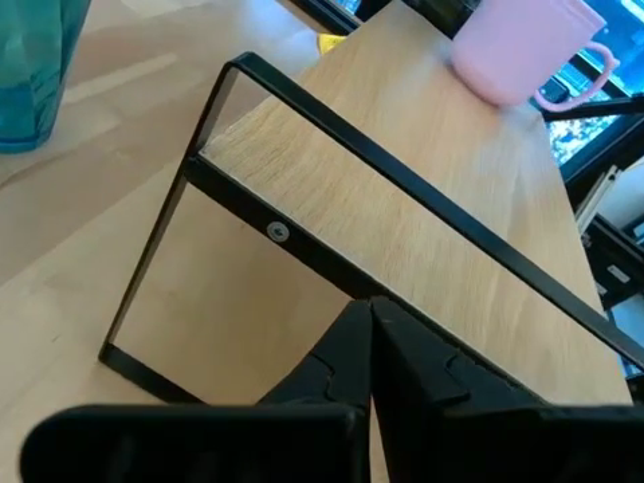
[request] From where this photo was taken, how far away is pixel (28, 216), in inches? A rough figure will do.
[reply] The estimated depth of pixel (28, 216) from the camera is 10 in.
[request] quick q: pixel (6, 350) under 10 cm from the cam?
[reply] No
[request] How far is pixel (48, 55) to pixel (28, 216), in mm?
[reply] In the real scene, pixel (48, 55) and pixel (28, 216) are separated by 92 mm, point to point.
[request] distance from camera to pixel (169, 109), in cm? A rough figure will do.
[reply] The camera is separated from pixel (169, 109) by 38 cm.
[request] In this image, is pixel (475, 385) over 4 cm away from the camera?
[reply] Yes
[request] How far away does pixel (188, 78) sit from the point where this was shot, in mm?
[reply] Looking through the camera, pixel (188, 78) is about 427 mm away.
